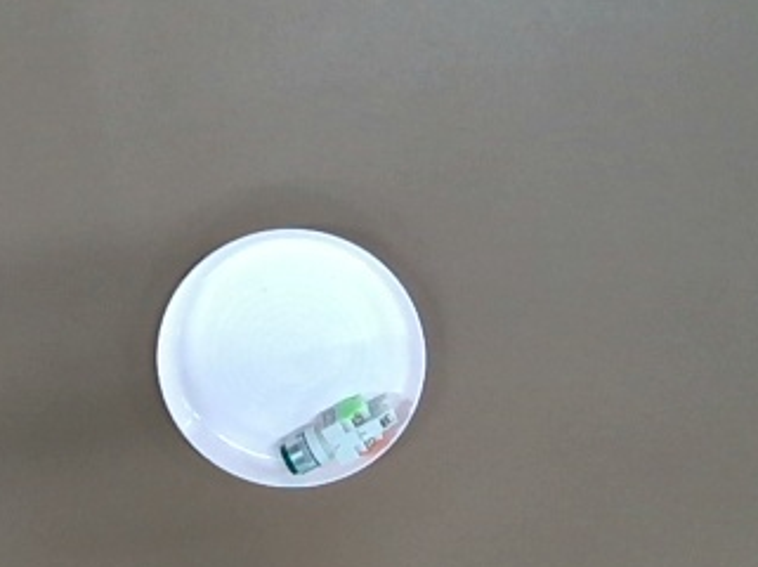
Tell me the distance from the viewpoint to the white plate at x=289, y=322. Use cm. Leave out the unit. 63.8
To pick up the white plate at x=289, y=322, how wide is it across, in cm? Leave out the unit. 18.5
